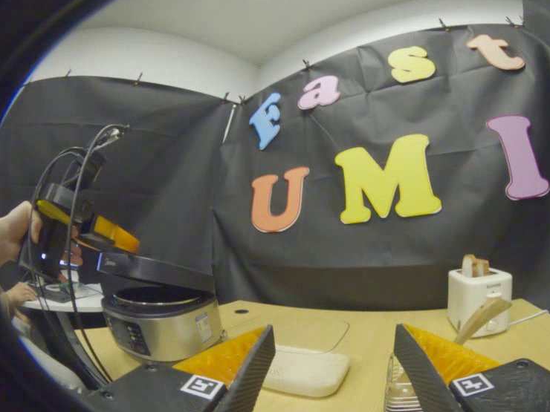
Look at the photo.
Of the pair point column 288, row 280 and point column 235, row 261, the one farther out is point column 235, row 261.
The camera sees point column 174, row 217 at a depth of 122 centimeters.
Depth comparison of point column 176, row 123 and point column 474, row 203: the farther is point column 176, row 123.
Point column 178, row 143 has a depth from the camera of 129 centimeters.
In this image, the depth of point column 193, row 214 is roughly 131 centimeters.
